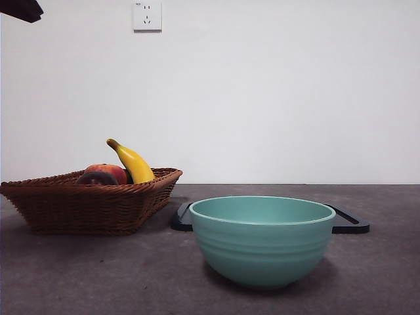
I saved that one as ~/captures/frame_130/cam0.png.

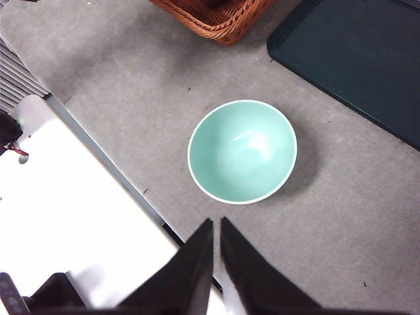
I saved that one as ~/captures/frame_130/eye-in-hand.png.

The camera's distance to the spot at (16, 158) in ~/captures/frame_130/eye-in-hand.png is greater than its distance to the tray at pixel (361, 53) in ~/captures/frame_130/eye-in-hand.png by 10.5 cm.
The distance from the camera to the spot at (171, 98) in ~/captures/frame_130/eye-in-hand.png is 43.3 cm.
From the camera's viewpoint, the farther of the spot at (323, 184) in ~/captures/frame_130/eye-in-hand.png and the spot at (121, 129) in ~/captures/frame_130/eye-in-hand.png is the spot at (121, 129) in ~/captures/frame_130/eye-in-hand.png.
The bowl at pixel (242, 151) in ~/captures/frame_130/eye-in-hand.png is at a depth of 37.7 cm.
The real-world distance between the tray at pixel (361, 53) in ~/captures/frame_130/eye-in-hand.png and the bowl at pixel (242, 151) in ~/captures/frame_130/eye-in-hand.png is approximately 19.2 cm.
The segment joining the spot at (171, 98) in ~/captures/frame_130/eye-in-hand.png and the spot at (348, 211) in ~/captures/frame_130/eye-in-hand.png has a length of 27.7 cm.
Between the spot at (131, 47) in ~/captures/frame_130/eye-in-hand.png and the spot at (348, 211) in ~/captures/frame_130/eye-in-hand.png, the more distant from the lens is the spot at (131, 47) in ~/captures/frame_130/eye-in-hand.png.
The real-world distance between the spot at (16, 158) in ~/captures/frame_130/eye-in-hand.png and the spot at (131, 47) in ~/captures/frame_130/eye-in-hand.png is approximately 25.8 cm.
